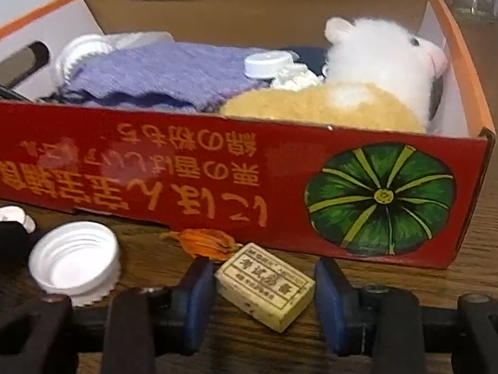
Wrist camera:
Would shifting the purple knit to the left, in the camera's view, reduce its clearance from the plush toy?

no

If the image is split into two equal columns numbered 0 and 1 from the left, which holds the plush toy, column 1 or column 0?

column 1

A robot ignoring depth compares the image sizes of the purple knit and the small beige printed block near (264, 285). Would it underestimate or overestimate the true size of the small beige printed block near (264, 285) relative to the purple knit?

overestimate

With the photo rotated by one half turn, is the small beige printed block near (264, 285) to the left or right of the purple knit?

left

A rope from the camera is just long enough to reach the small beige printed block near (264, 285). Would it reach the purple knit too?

no

